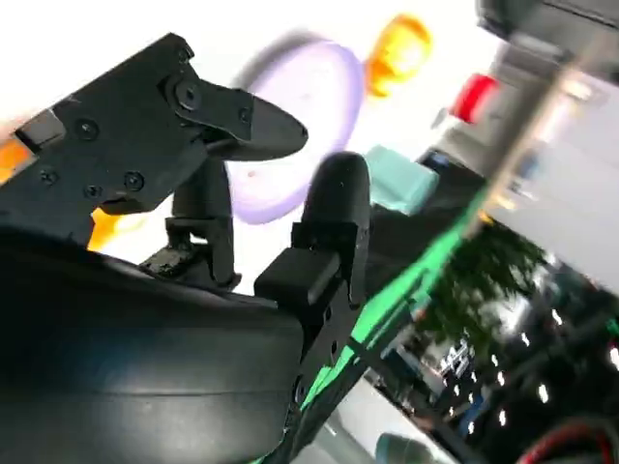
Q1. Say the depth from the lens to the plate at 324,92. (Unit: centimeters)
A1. About 38.9 cm.

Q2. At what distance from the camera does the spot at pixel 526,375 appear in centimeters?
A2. About 472.0 cm.

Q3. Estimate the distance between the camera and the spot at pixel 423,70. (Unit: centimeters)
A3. About 56.8 cm.

